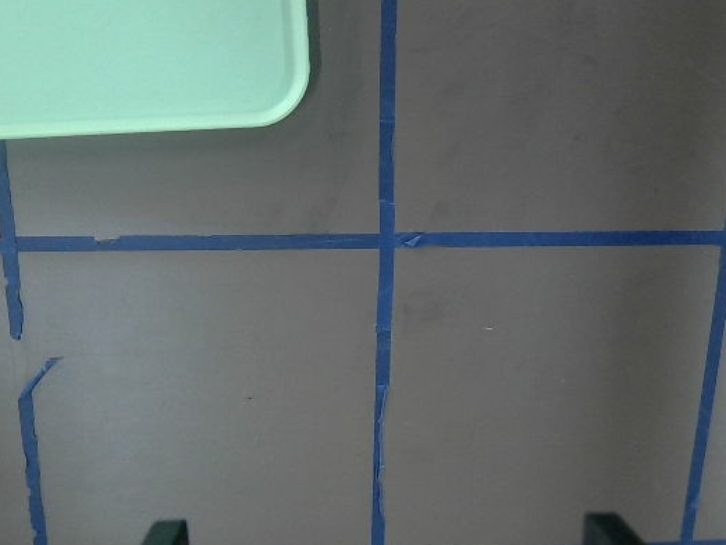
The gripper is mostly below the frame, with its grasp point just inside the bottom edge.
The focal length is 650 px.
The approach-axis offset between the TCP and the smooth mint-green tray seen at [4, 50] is 0.24 m.
